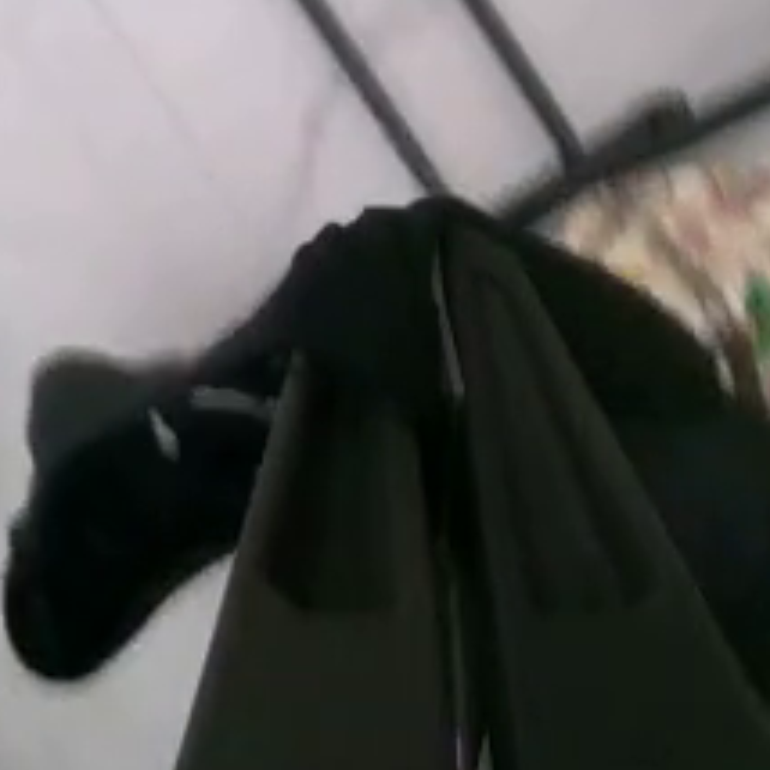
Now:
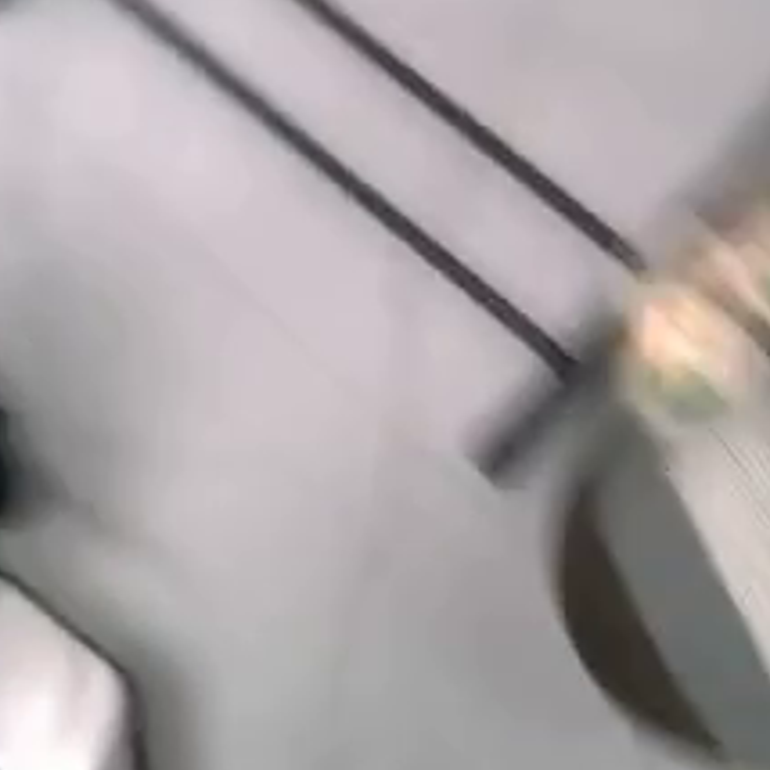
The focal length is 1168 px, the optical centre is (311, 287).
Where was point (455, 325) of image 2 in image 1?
[357, 159]
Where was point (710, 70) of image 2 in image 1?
out of view
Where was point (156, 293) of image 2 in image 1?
[35, 31]
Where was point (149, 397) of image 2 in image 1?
out of view
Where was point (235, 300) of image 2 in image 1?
[124, 65]
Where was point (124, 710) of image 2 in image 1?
out of view
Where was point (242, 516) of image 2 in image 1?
[72, 308]
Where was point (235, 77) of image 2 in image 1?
out of view
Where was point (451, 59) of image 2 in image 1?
out of view
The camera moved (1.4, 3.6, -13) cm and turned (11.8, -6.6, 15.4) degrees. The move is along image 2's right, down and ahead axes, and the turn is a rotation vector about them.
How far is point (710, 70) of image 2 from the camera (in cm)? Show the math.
Same point in image 1: out of view, so can't triangulate
Depth ≈ 133.0 cm
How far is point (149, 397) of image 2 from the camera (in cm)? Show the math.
Same point in image 1: out of view, so can't triangulate
Depth ≈ 108.3 cm
